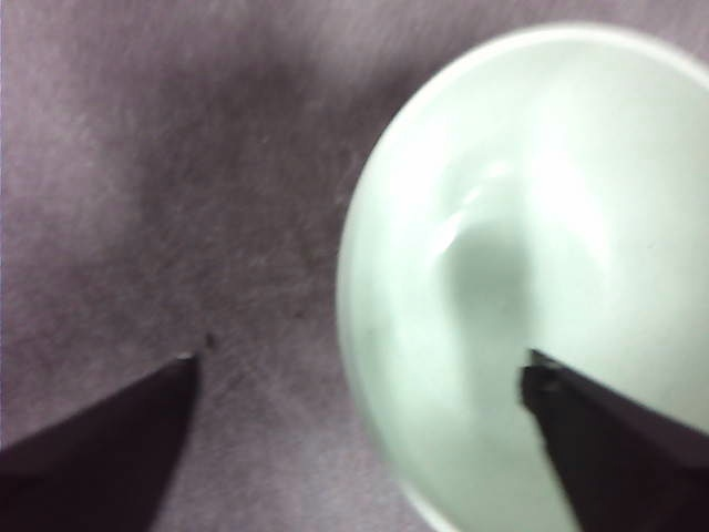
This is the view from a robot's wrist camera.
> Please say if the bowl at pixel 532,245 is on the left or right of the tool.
Right!
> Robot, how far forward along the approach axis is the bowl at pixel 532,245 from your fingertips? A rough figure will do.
6 centimeters or so.
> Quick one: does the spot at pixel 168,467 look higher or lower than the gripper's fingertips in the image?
In the image, the spot at pixel 168,467 appears lower than the gripper's fingertips.
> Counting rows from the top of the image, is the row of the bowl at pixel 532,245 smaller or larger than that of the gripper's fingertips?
The row number is smaller for the bowl at pixel 532,245.
